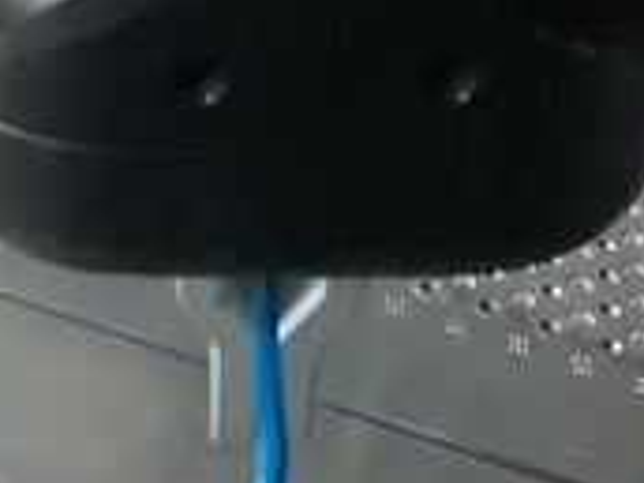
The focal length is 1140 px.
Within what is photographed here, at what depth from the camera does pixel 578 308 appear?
394 mm

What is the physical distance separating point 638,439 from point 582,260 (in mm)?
88

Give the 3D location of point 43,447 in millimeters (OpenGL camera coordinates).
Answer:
(-69, -51, -275)

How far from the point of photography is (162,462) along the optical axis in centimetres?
28.3

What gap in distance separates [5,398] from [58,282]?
51 mm

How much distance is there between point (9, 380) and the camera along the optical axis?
29.0cm

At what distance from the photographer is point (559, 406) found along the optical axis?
0.349m

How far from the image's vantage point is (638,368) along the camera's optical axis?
0.376m

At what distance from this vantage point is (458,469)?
1.027ft

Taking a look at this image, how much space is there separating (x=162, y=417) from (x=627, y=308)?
0.591 ft

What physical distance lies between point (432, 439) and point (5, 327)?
0.404 feet

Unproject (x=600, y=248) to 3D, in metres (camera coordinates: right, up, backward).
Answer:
(0.099, -0.003, -0.426)

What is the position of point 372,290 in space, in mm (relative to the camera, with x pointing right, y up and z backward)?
(16, -16, -368)

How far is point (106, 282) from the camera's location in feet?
1.091

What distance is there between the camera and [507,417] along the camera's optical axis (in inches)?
13.29

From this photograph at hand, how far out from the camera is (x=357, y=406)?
322 mm
